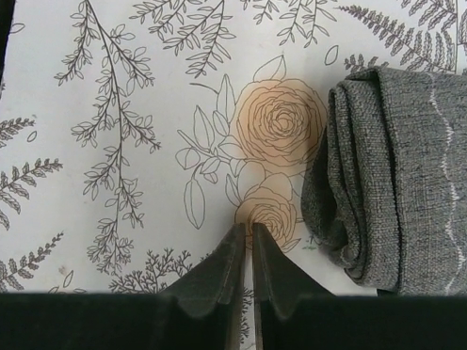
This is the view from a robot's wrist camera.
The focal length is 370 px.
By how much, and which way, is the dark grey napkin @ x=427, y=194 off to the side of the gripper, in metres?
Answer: Should be 0.061 metres right.
